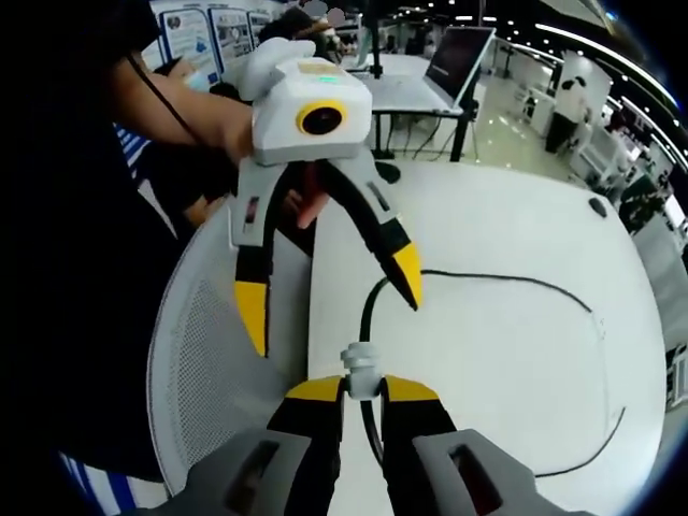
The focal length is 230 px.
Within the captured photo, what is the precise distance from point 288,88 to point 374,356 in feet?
0.480

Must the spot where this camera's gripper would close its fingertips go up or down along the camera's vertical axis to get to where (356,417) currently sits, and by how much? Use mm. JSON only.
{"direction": "down", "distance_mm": 131}

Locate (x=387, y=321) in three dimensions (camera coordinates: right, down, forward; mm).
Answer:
(47, 78, 314)

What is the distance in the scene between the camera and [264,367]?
0.876 ft

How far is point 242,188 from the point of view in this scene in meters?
0.129

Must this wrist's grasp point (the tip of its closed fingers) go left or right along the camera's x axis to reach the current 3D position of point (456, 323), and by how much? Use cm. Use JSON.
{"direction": "right", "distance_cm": 14.7}

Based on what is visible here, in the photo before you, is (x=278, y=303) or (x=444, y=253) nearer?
(x=278, y=303)

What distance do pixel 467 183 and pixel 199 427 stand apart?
65.3 cm

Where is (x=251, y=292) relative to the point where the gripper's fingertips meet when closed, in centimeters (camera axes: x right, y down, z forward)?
(-6.7, -4.6, 0.4)

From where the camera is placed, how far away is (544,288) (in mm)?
319

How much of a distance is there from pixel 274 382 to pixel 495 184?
624mm

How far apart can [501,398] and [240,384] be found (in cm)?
35.7

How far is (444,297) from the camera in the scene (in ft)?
1.076

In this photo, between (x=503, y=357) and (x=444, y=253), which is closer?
(x=503, y=357)

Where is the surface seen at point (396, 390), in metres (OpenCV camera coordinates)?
(0.019, 0.055, 0.090)

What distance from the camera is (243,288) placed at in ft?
0.422

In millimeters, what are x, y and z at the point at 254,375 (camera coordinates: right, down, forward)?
(-129, 141, 251)

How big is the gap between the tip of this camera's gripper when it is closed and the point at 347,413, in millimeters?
177

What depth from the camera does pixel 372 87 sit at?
49.9cm

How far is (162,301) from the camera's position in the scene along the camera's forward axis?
17.7 centimetres

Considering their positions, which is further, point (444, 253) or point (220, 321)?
point (444, 253)

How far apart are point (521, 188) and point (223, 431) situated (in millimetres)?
781

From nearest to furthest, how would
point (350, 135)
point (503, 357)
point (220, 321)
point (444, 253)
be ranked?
point (350, 135) < point (220, 321) < point (503, 357) < point (444, 253)

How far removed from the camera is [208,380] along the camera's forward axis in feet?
0.644

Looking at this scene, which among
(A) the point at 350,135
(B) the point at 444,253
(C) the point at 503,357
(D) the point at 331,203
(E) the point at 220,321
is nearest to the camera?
(A) the point at 350,135

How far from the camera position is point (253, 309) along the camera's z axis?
129 millimetres

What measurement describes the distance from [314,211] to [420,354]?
0.230 m
